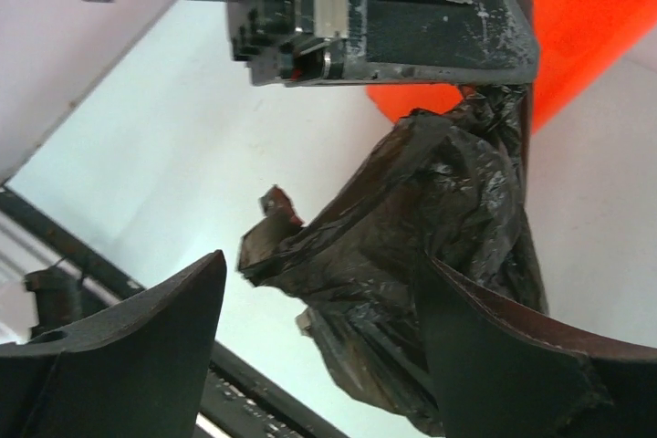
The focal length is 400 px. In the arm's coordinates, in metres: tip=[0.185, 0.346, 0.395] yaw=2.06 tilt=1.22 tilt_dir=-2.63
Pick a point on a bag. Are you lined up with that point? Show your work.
Bag: at (415, 229)
Going straight down, the gripper lands at: (334, 325)
Offset right in the picture ≈ 0.039 m
Offset up in the picture ≈ 0.016 m
Picture right, in the arm's axes = (cos(yaw), sin(yaw)) = (cos(2.06), sin(2.06)) = (-0.470, 0.883)
Picture up, in the arm's axes = (-sin(yaw), cos(yaw)) = (-0.883, -0.470)
Move = offset right · picture right + offset up · picture up = 0.039 · (-0.470, 0.883) + 0.016 · (-0.883, -0.470) = (-0.032, 0.027) m
New position = tip + move = (0.185, 0.346) + (-0.032, 0.027) = (0.153, 0.373) m
Length of the move = √((-0.032)² + 0.027²) = 0.042 m
Lined up (within 0.02 m)? 0.042 ≥ 0.02, so no
